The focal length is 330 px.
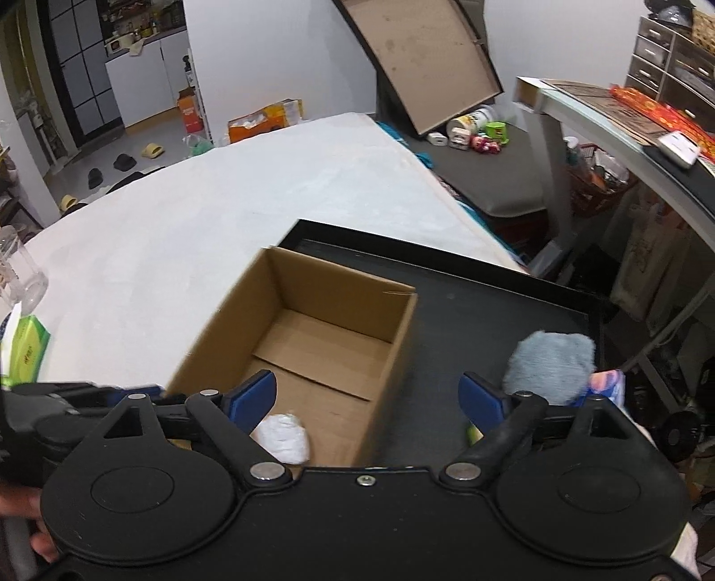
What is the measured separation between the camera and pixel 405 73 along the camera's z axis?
0.645 meters

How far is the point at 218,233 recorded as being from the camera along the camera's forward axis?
479 millimetres

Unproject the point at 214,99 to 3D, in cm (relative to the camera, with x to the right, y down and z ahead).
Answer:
(-71.9, -93.4, 125.4)

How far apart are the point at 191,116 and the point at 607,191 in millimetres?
2219

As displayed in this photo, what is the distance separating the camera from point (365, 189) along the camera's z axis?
1.745 ft

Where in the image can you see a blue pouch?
(606, 387)

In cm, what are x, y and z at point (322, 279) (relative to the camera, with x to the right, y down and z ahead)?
(-4.0, -1.6, 30.8)

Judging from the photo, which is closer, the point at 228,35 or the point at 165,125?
the point at 228,35

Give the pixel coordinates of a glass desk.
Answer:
(624, 138)

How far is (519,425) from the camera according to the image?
0.073m

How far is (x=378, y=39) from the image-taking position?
59.2 cm

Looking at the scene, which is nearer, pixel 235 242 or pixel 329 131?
pixel 235 242

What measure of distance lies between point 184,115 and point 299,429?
7.311ft

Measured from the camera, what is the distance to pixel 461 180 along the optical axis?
1.964 feet

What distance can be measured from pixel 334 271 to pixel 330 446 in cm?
16.2

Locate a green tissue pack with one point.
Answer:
(27, 355)

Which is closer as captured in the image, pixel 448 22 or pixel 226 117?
pixel 448 22

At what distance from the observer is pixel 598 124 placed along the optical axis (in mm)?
251

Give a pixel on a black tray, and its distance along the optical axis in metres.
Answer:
[474, 304], 0.382 metres

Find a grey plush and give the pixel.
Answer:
(550, 364)

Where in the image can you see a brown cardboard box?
(393, 331)

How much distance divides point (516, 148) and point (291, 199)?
583 millimetres

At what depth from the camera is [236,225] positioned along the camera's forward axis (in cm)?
48.8
